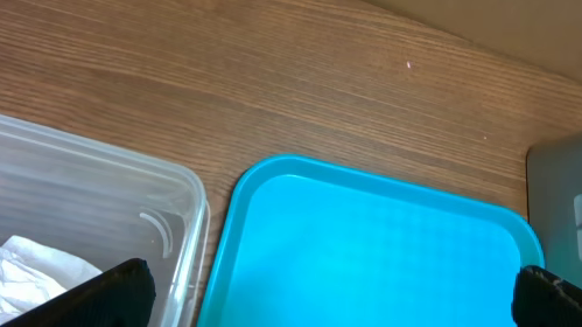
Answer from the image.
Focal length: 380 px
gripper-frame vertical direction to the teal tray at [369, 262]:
down
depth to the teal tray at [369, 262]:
332 millimeters
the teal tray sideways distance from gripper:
31 millimeters right
